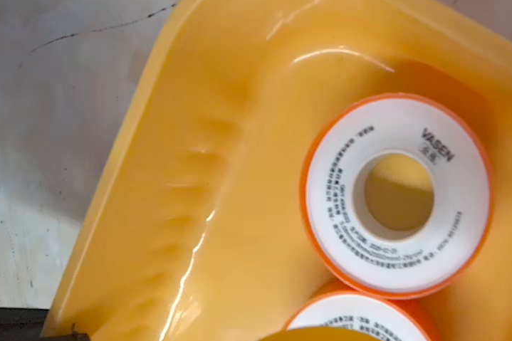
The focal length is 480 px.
Operator: Not the length, the width: how wide is the orange-rimmed VASEN tape roll located at (399, 171)?
A. 7.2 cm
B. 11.3 cm
Robot: A. 7.2 cm
Operator: Range to the orange-rimmed VASEN tape roll located at (399, 171)?
A. 28.3 cm
B. 20.0 cm
Robot: B. 20.0 cm
